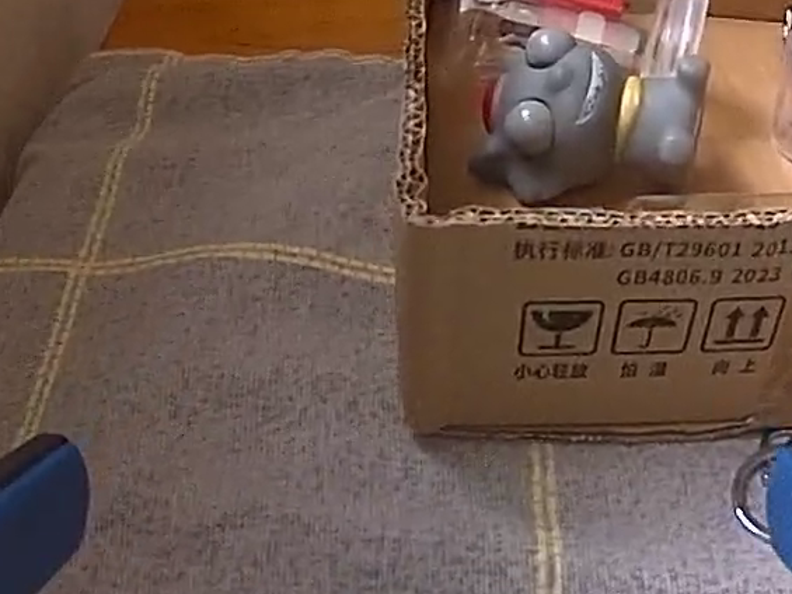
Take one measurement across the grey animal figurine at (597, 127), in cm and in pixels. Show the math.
True size ≈ 6.8 cm
Endpoints: (486, 105), (695, 147)
Size in the image = √((695 − 486)² + (147 − 105)²) = 213 px
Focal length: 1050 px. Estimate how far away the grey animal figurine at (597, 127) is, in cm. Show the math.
Depth = focal length × true size / size in the image = 1050 × 6.8 / 213 = 33.5 cm
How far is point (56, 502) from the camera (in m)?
0.122
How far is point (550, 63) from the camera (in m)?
0.331
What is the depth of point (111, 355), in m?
0.301
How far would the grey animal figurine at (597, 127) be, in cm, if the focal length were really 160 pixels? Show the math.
Depth = focal length × true size / size in the image = 160 × 6.8 / 213 = 5.1 cm
